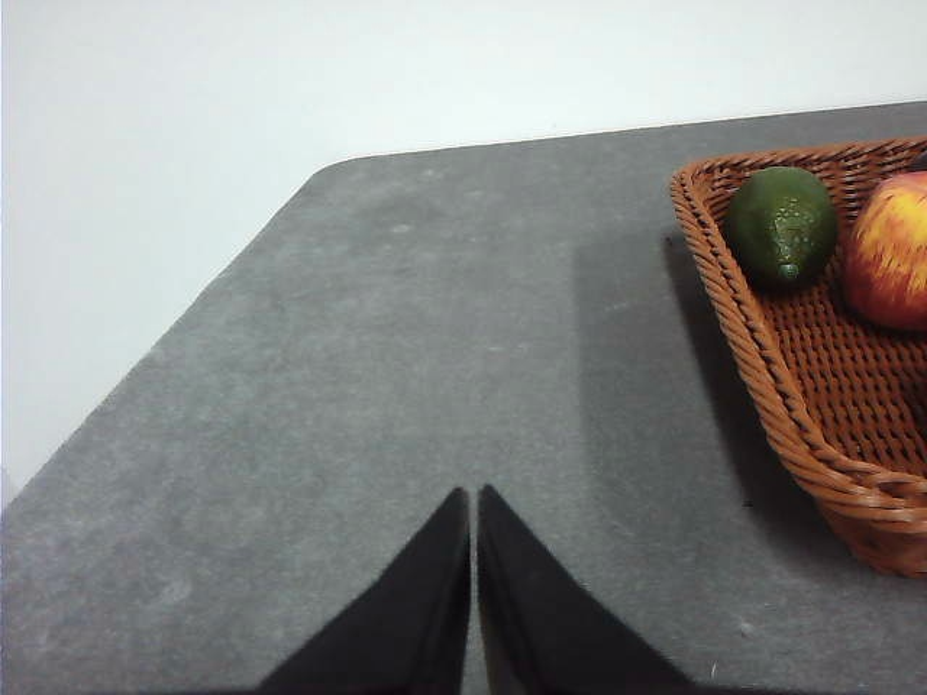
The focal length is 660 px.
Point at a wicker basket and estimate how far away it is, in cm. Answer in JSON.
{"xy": [835, 382], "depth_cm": 29.7}
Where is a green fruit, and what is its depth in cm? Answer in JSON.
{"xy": [779, 225], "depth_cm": 33.7}
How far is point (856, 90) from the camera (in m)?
0.644
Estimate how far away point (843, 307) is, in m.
0.343
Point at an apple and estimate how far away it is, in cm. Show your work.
Pixel: (887, 239)
Edges: (884, 181), (884, 325)
Span in the image = 325 - 181 = 144 px
True span: about 6.6 cm
Distance = focal length * true span / span in the image = 660 * 6.6 / 144 = 30.2 cm
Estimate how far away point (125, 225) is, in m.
0.798
